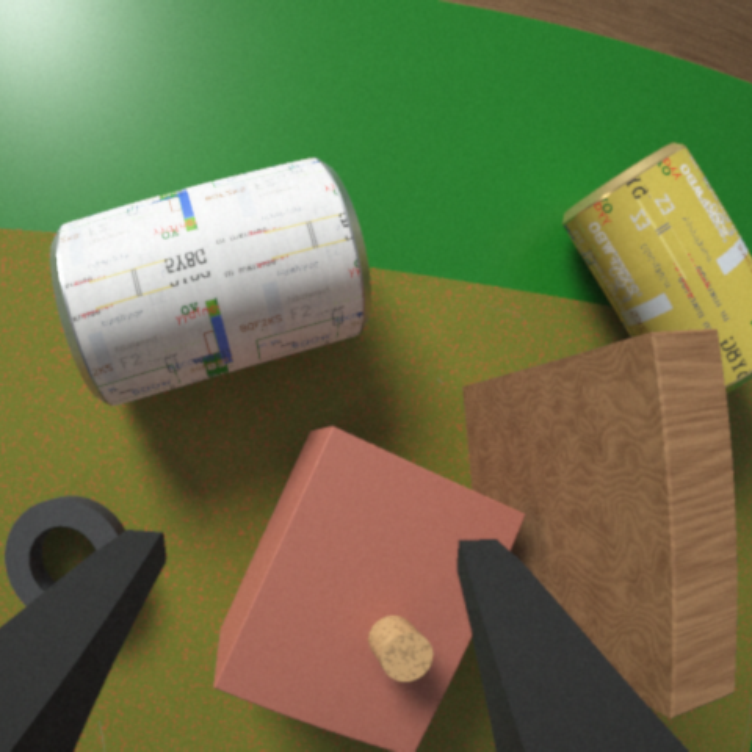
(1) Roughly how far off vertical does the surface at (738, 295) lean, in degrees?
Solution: 82°.
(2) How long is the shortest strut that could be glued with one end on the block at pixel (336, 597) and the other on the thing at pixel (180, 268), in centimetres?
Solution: 3 cm.
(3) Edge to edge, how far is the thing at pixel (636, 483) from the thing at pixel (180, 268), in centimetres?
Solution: 6 cm.
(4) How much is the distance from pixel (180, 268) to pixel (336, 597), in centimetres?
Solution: 12 cm.
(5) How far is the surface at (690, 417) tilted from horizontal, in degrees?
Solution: 0°.
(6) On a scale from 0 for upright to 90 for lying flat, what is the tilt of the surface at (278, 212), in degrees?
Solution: 78°.
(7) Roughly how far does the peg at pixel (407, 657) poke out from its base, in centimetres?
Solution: 2 cm.
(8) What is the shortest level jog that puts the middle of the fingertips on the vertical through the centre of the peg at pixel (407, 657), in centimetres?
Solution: 6 cm.
